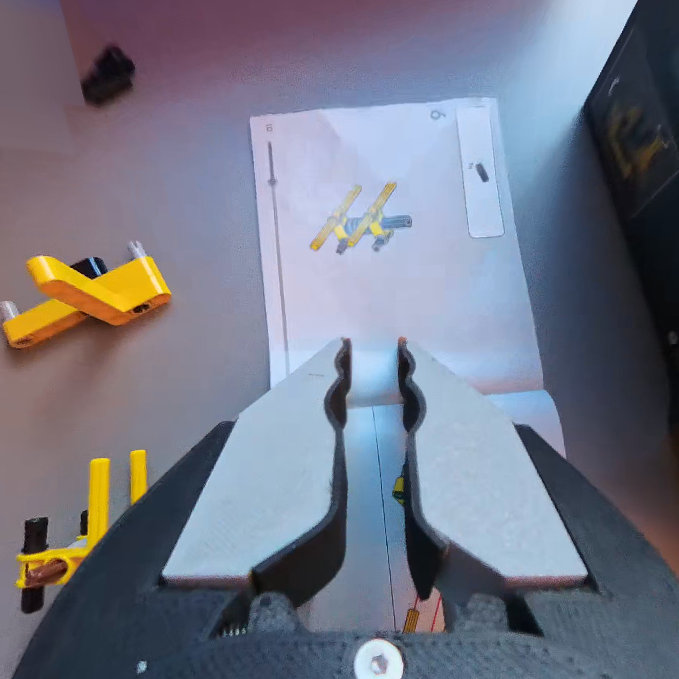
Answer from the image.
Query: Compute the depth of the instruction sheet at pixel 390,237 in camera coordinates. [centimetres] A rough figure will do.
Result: The instruction sheet at pixel 390,237 sits about 17 cm away.
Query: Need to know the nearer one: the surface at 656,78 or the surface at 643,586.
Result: The surface at 643,586 is nearer the lens.
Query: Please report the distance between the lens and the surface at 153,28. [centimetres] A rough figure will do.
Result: Looks like 20 cm.
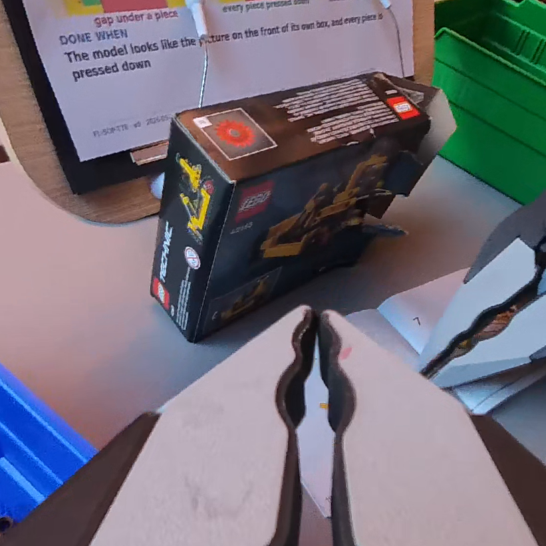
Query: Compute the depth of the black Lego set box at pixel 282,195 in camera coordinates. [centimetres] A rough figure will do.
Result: The black Lego set box at pixel 282,195 sits about 26 cm away.
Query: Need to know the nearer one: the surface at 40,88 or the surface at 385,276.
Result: The surface at 40,88 is nearer the lens.
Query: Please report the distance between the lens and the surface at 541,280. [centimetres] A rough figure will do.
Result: Looks like 31 cm.
